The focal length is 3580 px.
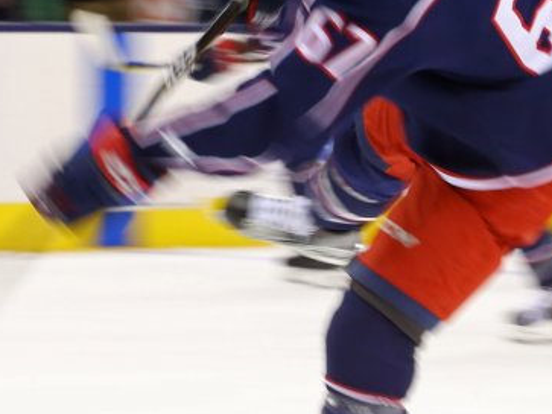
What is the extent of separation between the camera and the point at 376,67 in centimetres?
461

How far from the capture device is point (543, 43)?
4.96 m

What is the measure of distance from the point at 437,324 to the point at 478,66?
48cm

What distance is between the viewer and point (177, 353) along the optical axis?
9.38m

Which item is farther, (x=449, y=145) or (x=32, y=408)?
(x=32, y=408)

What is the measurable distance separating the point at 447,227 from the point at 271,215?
4668 millimetres

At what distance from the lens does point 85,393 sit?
829 centimetres

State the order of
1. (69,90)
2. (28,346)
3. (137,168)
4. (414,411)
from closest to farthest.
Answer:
(137,168) → (414,411) → (28,346) → (69,90)

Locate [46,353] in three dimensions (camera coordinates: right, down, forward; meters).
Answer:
(-0.59, 0.38, 9.26)

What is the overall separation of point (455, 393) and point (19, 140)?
16.6 ft

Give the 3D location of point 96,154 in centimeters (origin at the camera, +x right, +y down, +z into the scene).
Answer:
(-22, -7, 448)

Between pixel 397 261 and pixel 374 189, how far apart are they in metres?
4.33

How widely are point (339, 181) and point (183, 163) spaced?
16.5 ft

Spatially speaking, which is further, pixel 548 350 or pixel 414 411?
pixel 548 350

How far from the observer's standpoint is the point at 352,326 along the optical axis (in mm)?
5028

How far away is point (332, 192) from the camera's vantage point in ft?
31.5

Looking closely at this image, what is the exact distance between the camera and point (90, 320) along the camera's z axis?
1039 centimetres

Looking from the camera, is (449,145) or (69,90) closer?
(449,145)

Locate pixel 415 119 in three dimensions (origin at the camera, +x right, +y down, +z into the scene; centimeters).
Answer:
(20, -13, 521)

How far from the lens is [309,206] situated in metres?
9.94

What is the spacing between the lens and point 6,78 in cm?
1315

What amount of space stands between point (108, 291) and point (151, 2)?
2.28 meters

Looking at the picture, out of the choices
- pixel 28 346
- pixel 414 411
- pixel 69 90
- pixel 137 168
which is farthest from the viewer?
pixel 69 90
